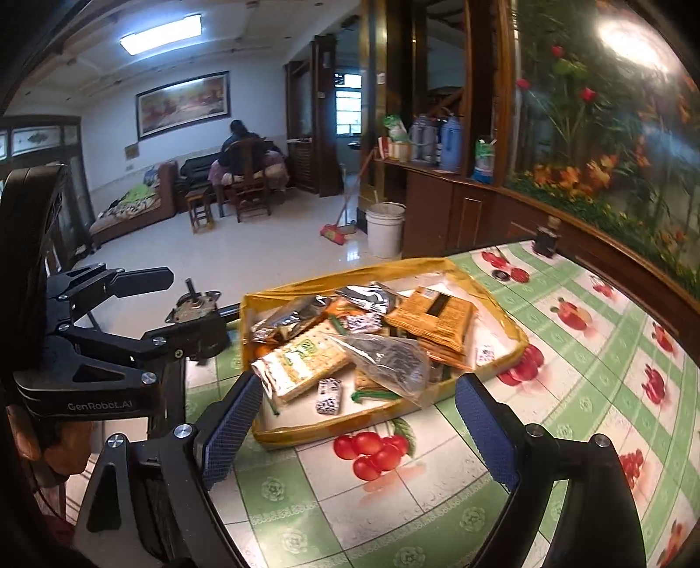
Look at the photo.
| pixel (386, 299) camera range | 29.5 centimeters. |
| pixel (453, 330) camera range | 24.3 centimeters. |
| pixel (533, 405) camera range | 22.6 centimeters. |
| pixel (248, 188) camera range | 291.2 centimeters. |
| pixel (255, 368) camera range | 23.9 centimeters. |
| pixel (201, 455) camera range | 6.1 centimeters. |
